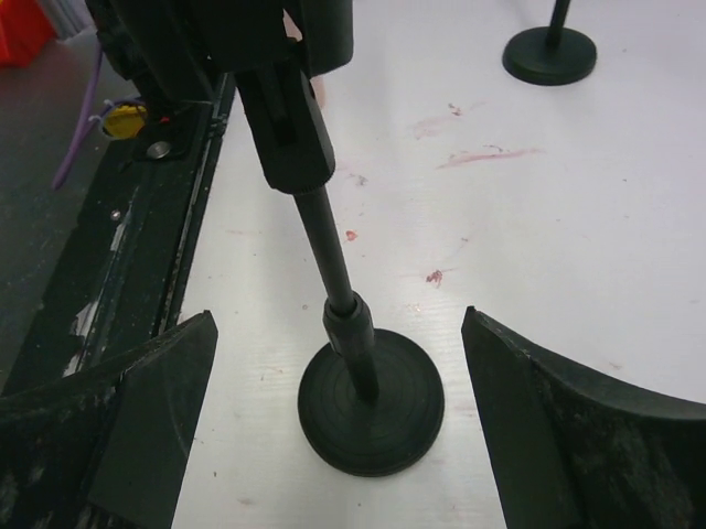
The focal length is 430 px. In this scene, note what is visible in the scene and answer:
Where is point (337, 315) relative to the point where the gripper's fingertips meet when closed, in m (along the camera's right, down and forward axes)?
(-0.003, 0.003, 0.055)

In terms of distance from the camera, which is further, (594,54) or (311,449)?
(594,54)

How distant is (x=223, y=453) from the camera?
320mm

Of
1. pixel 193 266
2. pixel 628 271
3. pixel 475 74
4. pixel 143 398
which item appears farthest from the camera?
pixel 475 74

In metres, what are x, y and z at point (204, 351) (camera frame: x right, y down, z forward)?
(-0.049, 0.027, 0.139)

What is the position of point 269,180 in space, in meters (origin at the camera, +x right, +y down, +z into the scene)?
(-0.024, -0.024, 0.122)

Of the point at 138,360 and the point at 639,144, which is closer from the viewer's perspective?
the point at 138,360

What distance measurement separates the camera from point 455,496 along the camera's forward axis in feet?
0.939

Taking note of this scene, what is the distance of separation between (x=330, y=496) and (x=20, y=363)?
0.994ft

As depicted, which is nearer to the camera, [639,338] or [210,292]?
[639,338]

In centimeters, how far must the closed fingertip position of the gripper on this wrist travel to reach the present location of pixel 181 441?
5.9

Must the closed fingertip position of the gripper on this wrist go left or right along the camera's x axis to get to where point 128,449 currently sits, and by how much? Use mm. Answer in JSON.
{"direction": "left", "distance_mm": 43}

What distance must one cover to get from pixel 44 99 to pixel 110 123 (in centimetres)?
15.1

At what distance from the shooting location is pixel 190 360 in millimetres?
127

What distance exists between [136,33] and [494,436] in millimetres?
124

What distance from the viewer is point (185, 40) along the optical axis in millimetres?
74

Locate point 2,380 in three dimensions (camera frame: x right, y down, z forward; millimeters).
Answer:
(-308, 99, 373)

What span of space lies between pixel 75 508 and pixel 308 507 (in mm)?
249

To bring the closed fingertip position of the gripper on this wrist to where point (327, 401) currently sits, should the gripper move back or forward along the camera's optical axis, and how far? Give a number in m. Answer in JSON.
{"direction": "forward", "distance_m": 0.168}

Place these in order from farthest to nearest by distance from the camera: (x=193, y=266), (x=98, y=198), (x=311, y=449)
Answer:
1. (x=98, y=198)
2. (x=193, y=266)
3. (x=311, y=449)

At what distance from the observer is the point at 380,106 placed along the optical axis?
528 mm

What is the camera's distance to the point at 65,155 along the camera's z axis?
546 millimetres

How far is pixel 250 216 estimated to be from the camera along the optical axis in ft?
1.479

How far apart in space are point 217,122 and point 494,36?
38.7 cm

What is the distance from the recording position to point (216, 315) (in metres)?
0.387

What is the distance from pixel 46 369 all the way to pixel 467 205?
1.349ft

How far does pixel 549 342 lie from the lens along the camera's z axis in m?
0.338
